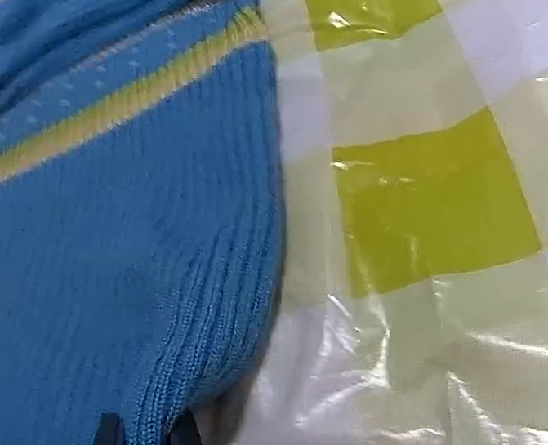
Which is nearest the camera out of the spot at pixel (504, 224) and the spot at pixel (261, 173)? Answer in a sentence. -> The spot at pixel (504, 224) is closest.
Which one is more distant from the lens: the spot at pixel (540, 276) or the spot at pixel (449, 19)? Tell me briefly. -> the spot at pixel (449, 19)
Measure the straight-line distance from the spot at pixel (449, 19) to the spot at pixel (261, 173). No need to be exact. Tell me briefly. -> Somewhere around 96 millimeters.
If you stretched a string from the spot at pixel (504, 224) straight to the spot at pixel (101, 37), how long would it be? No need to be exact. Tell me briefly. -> 244 millimeters or so.
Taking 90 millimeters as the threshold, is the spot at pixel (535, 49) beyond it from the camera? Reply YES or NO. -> YES
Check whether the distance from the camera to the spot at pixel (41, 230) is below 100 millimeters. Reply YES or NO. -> NO
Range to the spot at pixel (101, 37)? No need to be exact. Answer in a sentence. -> It's 318 millimeters away.
